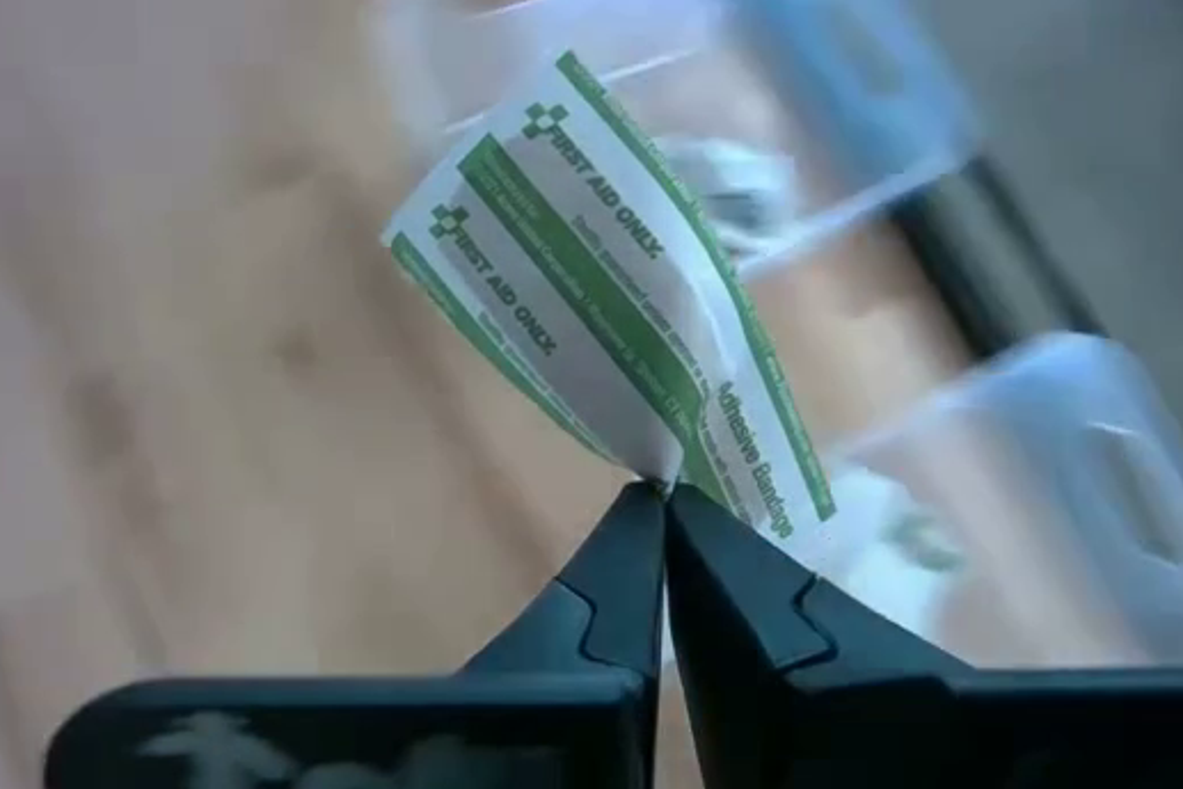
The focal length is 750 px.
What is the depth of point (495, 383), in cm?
29.5
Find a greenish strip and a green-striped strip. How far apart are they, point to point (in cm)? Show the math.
Greenish strip: pixel (543, 232), depth ≈ 10.5 cm
Green-striped strip: pixel (406, 252), depth ≈ 10.9 cm
Difference across the image ≈ 2.1 cm
Depth difference = 10.9 - 10.5 = 0.4 cm
Straight-line distance = √(difference across the image² + depth difference²) = √(2.1² + 0.4²) = 2.1 cm
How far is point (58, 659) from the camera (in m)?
0.23
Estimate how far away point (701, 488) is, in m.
0.11
